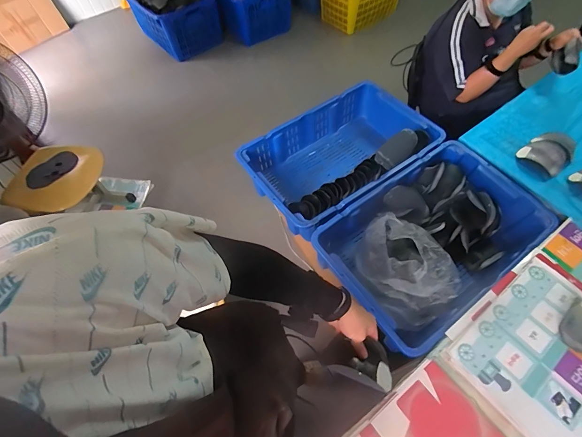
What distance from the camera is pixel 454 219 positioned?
1065 mm

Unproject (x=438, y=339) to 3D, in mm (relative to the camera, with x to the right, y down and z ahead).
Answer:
(379, 311, 819)

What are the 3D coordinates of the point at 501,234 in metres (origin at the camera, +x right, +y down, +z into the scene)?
(0.724, 0.056, 1.094)

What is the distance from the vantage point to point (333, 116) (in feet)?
4.442

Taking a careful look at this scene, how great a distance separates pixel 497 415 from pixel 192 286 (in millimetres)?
792

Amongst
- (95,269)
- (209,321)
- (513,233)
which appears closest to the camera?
(95,269)

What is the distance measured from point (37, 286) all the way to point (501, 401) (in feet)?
3.051

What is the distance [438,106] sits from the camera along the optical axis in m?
1.552

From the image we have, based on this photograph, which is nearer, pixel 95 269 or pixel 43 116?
pixel 95 269

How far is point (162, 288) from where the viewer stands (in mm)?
265

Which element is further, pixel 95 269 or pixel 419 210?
pixel 419 210

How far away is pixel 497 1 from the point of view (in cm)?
122.4

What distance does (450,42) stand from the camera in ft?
4.362

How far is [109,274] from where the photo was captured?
0.210 metres

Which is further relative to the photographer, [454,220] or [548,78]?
[548,78]

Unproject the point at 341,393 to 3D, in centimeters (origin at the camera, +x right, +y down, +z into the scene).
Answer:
(21.1, 73.2, 133.0)

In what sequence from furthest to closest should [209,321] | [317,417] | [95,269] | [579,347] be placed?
[317,417], [579,347], [209,321], [95,269]

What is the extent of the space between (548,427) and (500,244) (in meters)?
0.554

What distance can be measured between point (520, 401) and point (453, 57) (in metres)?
1.251

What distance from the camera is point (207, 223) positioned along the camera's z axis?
0.383m

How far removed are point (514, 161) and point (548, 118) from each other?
0.329 meters

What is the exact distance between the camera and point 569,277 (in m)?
0.887

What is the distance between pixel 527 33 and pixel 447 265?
0.942m
